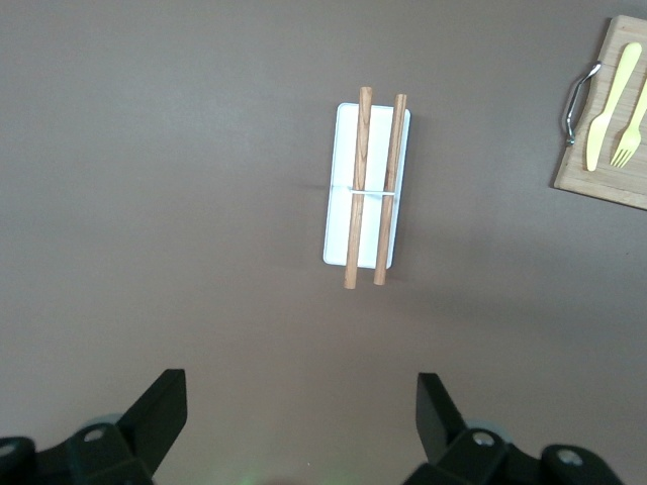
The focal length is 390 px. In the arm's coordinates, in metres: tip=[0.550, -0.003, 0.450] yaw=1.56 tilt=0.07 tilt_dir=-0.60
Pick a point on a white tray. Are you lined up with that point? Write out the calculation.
White tray: pixel (338, 222)
Where the gripper would land: (331, 245)
Offset right in the picture ≈ 0.012 m
Offset up in the picture ≈ 0.035 m
Picture right, in the arm's axes = (cos(yaw), sin(yaw)) = (cos(1.56), sin(1.56)) = (0.011, 1.000)
Picture up, in the arm's axes = (-sin(yaw), cos(yaw)) = (-1.000, 0.011)
Move = offset right × picture right + offset up × picture up = 0.012 × (0.011, 1.000) + 0.035 × (-1.000, 0.011) = (-0.035, 0.012) m
New position = tip + move = (0.550, -0.003) + (-0.035, 0.012) = (0.515, 0.009) m
Distance to move = √((-0.035)² + 0.012²) = 0.037 m
Lined up (within 0.02 m)? 0.037 ≥ 0.02, so no
